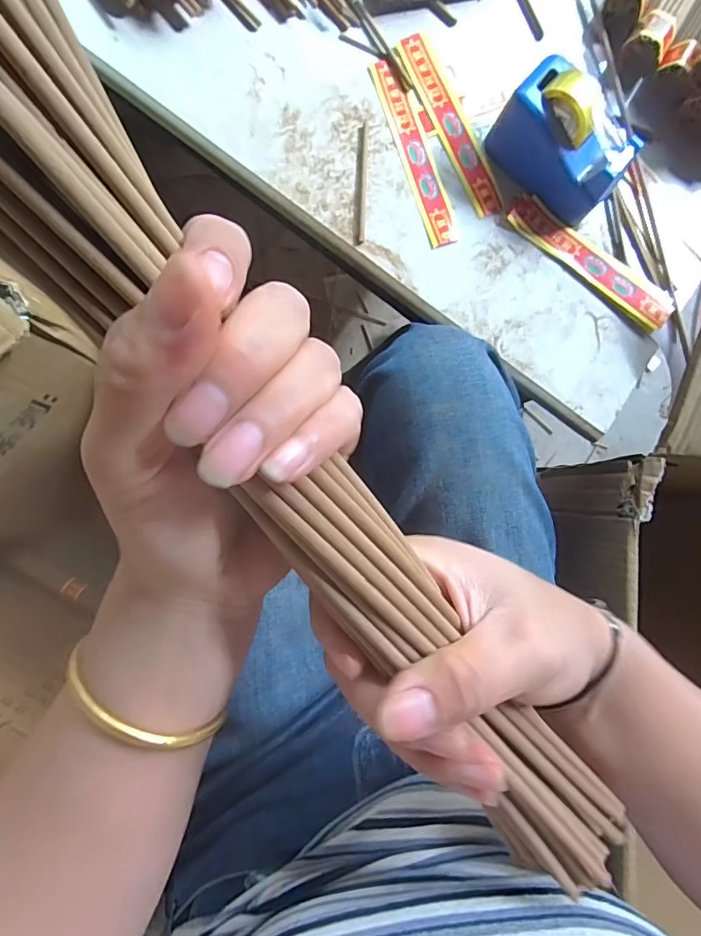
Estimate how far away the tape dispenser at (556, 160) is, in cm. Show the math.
Opposite edges: (511, 95), (618, 183)
Actual span: about 10.3 cm
Apparent span = sqrt((618 - 511)^2 + (183 - 95)^2) = 139 px
Focal length: about 480 px
Depth = focal length * actual span / apparent span = 480 * 10.3 / 139 = 35.6 cm
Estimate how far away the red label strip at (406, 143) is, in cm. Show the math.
Opposite edges: (381, 60), (447, 245)
Actual span: about 15.4 cm
Apparent span = sqrt((447 - 381)^2 + (245 - 60)^2) = 196 px
Depth = focal length * actual span / apparent span = 480 * 15.4 / 196 = 37.7 cm
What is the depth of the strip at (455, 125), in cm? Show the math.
Opposite edges: (406, 36), (497, 214)
Actual span: about 15.7 cm
Apparent span = sqrt((497 - 406)^2 + (214 - 36)^2) = 200 px
Depth = focal length * actual span / apparent span = 480 * 15.7 / 200 = 37.7 cm
